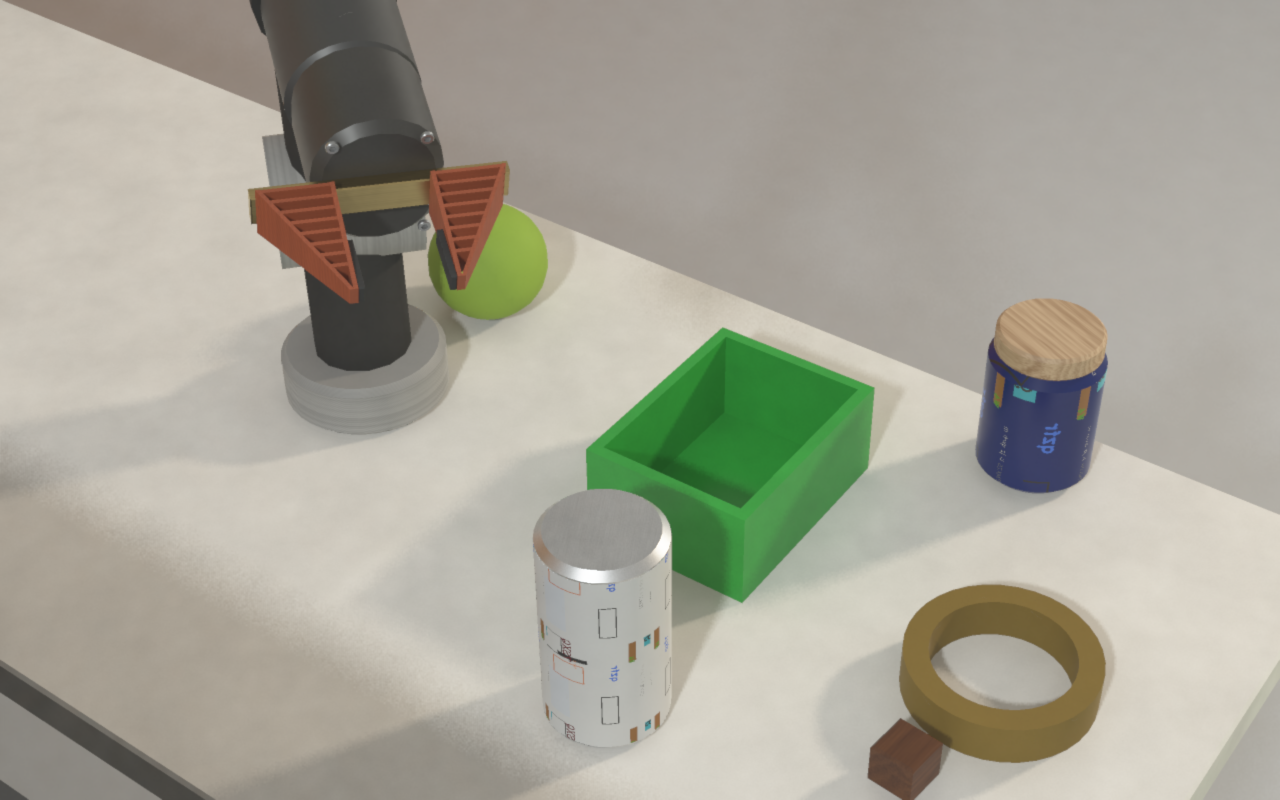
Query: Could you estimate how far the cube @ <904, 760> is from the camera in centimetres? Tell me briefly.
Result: Close to 92.2 centimeters.
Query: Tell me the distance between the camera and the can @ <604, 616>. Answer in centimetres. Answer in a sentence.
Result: That's 90.1 centimeters.
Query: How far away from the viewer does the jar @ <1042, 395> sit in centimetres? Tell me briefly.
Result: Roughly 106.0 centimeters.
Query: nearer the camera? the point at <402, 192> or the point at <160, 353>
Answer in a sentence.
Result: That's the point at <402, 192>.
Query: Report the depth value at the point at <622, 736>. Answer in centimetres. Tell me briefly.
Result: Approximately 95.4 centimeters.
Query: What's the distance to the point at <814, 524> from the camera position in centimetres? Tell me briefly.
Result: Somewhere near 109.1 centimeters.
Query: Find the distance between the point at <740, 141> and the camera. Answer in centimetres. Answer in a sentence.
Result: That's 311.9 centimeters.
